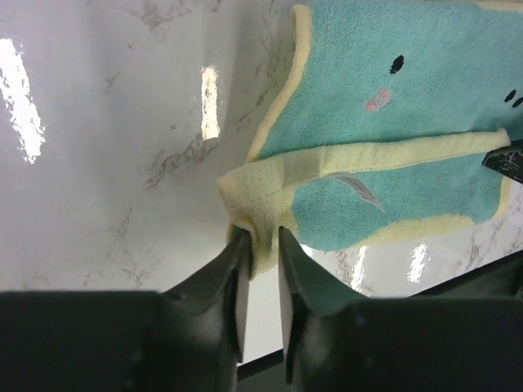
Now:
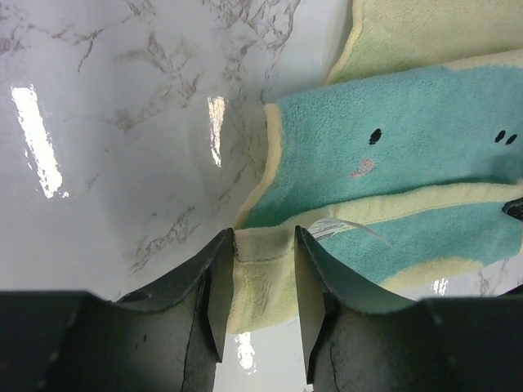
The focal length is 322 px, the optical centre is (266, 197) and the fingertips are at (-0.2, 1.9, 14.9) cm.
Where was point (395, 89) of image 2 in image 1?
[426, 13]
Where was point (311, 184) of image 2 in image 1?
[329, 103]
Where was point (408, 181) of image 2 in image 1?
[416, 128]
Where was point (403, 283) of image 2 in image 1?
[395, 236]
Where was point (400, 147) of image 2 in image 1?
[418, 84]
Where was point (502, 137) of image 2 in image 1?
[511, 97]
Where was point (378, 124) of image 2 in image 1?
[403, 49]
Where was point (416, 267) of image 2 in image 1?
[407, 222]
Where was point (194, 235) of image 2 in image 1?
[211, 156]
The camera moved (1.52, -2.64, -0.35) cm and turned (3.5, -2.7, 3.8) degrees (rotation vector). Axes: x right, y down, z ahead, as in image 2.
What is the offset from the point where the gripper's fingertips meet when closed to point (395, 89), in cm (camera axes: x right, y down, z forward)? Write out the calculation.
Match in image 1: (426, 13)
Lens distortion: small
Without the rotation = (426, 13) rotated by (-3.5, 2.7, -3.8) degrees = (428, 24)
Disparity in y = 24 - 89 = -65 px
Pixels from centre = 24 - 197 = -173 px
Depth = (focal length * move down - pixels from centre * move ahead) / disparity = (322 * (-2.64) - (-173) * (-0.35)) / (-65) = (-850.08 - 60.55) / (-65) = -910.63 / (-65) = 14.0 cm
Right of the camera = (x - centre x) * depth / focal length = (395 - 266) * 14.0 / 322 = 5.6 cm
Down from the camera = (y - centre y) * depth / focal length = (89 - 197) * 14.0 / 322 = -4.7 cm
Offset = (right, down, depth) - fingertips = (5.6, -4.7, 14.0) - (-0.2, 1.9, 14.9) = (5.8, -6.6, -0.9) cm
Is that point where the fingertips would close? no
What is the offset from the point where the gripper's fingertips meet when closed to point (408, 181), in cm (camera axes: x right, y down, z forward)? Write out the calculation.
Match in image 1: (416, 128)
Lens distortion: small
Without the rotation = (416, 128) rotated by (-3.5, 2.7, -3.8) degrees = (429, 137)
Disparity in y = 137 - 181 = -44 px
Pixels from centre = 137 - 197 = -60 px
Depth = (focal length * move down - pixels from centre * move ahead) / disparity = (322 * (-2.64) - (-60) * (-0.35)) / (-44) = (-850.08 - 21) / (-44) = -871.08 / (-44) = 19.8 cm
Right of the camera = (x - centre x) * depth / focal length = (408 - 266) * 19.8 / 322 = 8.7 cm
Down from the camera = (y - centre y) * depth / focal length = (181 - 197) * 19.8 / 322 = -1.0 cm
Offset = (right, down, depth) - fingertips = (8.7, -1.0, 19.8) - (-0.2, 1.9, 14.9) = (8.9, -2.9, 4.9) cm
Is that point where the fingertips would close? no
